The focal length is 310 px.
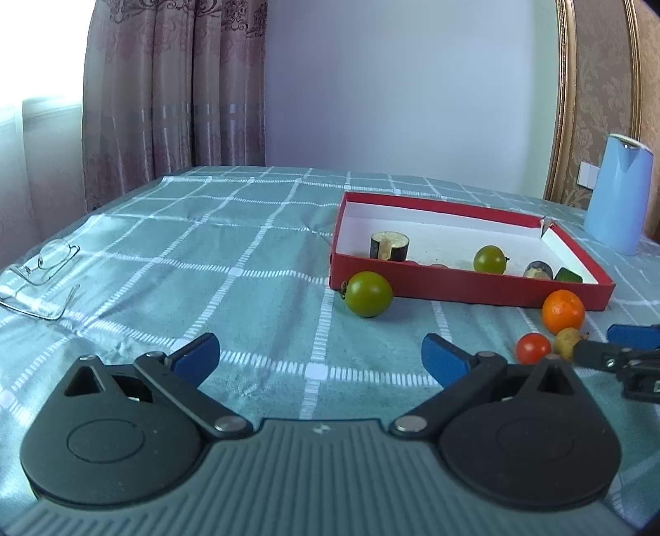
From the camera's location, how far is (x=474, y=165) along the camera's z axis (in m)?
1.06

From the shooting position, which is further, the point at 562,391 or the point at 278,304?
the point at 278,304

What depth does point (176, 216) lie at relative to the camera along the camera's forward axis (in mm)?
394

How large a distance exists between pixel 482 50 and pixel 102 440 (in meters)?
1.34

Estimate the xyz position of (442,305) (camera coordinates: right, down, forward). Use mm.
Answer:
(102, 37, 244)

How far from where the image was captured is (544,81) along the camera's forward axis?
0.79m

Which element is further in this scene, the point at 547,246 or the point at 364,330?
the point at 547,246

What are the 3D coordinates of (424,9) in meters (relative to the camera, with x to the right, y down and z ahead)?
(0.403, -0.990, 0.852)

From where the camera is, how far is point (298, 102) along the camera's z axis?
120.5 cm

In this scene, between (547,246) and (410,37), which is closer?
(547,246)

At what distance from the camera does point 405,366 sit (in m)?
0.18

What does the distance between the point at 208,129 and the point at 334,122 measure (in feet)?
1.72

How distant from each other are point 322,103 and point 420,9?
0.59 meters

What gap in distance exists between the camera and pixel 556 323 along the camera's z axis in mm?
200

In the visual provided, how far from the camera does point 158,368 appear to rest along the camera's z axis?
8.1 centimetres

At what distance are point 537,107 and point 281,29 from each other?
3.658ft

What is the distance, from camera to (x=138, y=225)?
14.28 inches
